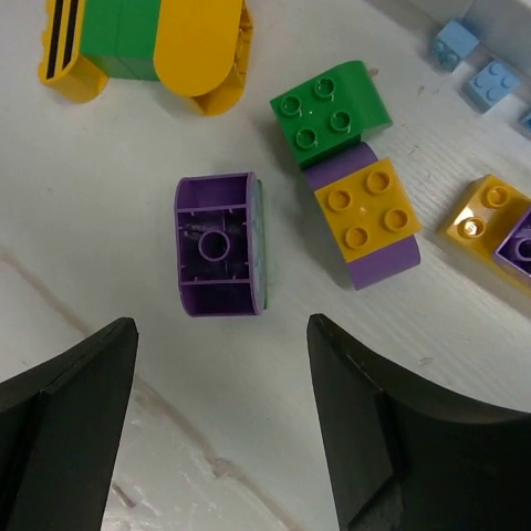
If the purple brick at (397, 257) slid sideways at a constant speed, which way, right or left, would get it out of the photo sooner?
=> right
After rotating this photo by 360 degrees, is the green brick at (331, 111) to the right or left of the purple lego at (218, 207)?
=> right
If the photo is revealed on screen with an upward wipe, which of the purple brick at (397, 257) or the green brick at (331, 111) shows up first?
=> the purple brick
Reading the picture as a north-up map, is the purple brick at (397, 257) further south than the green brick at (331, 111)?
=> yes
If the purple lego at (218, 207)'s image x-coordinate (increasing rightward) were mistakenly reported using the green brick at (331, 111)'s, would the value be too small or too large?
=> too large
